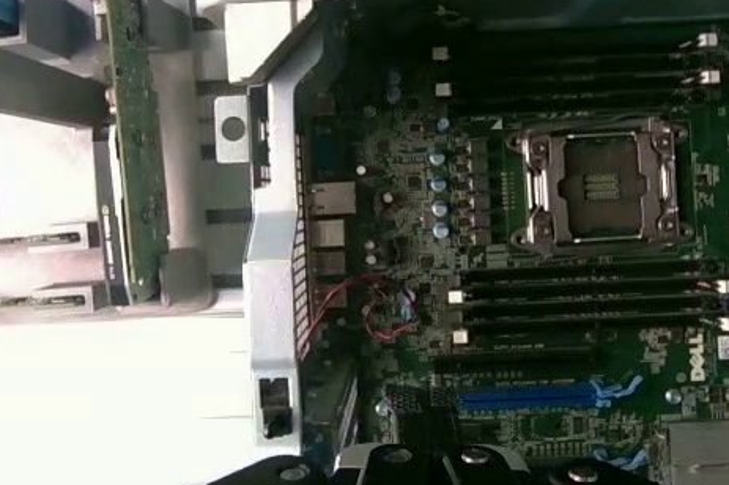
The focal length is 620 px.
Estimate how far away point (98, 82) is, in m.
0.38
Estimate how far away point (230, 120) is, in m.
0.23
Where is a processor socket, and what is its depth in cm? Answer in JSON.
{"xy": [602, 175], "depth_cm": 35.3}
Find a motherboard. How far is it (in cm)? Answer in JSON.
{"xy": [548, 210], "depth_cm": 34.8}
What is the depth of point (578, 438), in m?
0.35
